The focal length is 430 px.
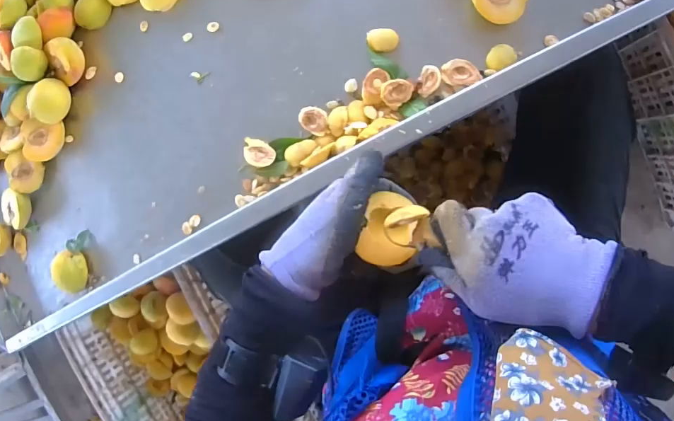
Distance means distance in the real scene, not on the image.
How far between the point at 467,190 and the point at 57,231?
66.5cm

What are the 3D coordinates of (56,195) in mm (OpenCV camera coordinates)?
(-395, -24, 521)

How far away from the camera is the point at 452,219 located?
297 mm

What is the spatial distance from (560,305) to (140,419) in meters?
0.857

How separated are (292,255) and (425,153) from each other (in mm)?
446

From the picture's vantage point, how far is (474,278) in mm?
282

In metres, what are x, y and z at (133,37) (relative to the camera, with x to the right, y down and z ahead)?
(-0.256, -0.227, 0.483)

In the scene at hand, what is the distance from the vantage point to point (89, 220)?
1.698 ft

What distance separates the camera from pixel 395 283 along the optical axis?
609 millimetres

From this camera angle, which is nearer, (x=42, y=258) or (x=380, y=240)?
(x=380, y=240)

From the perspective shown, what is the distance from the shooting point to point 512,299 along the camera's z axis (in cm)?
27.3

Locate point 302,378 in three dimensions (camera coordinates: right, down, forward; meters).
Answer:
(-0.025, 0.133, 0.325)

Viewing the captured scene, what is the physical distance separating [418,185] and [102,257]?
20.20 inches

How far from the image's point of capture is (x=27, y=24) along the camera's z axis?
0.430 meters

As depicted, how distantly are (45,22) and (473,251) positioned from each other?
574 millimetres

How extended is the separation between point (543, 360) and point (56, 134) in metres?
0.590

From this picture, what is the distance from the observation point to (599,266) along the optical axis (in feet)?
0.830

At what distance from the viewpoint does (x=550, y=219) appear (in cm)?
28.1

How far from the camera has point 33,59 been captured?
44.5 cm
